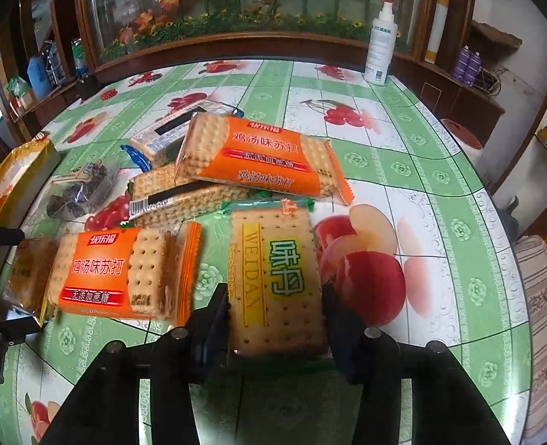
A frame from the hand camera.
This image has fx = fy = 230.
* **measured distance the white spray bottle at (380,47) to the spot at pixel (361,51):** 31 inches
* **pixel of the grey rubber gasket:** can't see any grey rubber gasket
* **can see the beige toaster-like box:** no
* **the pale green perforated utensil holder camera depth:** no pale green perforated utensil holder in view
